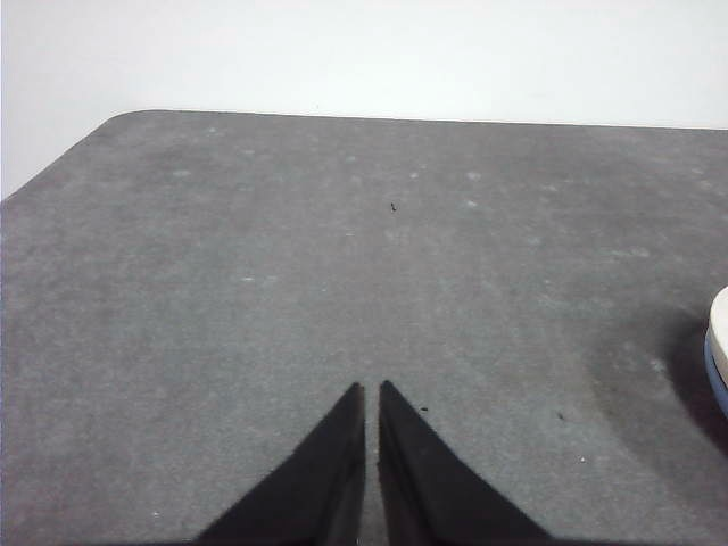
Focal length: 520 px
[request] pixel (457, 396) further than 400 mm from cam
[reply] no
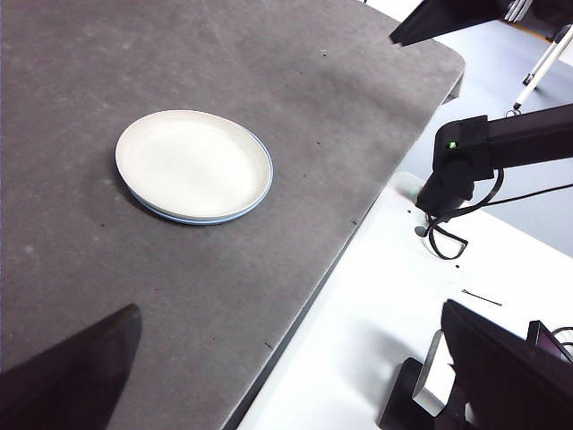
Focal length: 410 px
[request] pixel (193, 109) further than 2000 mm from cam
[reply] no
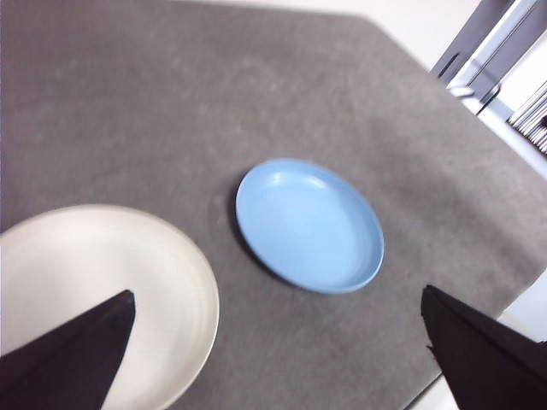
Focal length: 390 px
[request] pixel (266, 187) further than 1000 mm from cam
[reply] no
